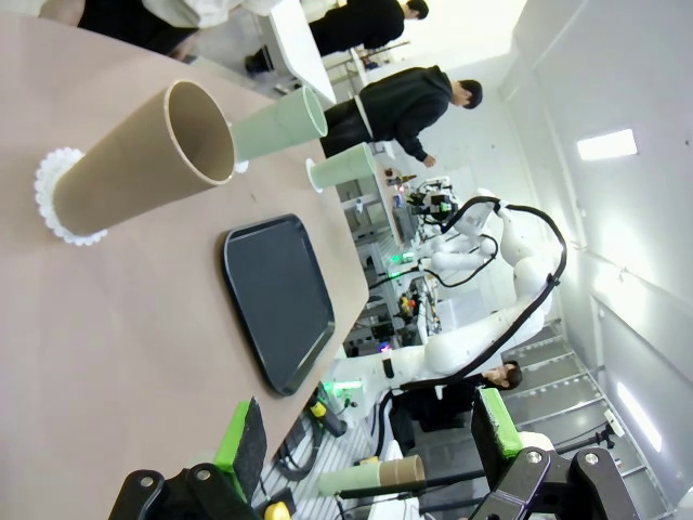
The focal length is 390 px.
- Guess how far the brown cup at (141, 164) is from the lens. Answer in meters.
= 0.242
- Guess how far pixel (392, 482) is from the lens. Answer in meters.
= 0.799
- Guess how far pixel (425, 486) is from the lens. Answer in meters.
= 0.743
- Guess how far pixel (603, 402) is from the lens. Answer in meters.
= 3.459
